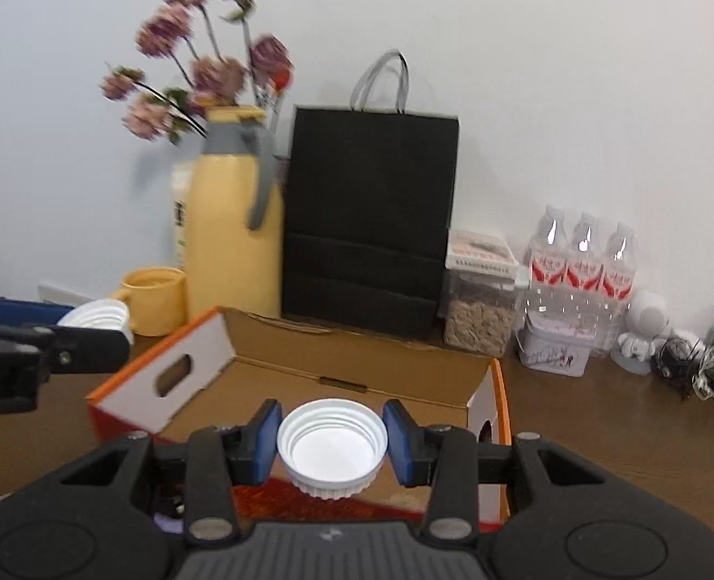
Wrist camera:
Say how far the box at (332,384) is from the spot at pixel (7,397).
40.7 centimeters.
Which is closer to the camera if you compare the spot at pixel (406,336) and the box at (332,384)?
The box at (332,384).
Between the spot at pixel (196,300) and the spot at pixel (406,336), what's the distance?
31.2 centimeters.
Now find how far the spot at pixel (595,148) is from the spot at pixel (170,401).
69.7 centimeters.
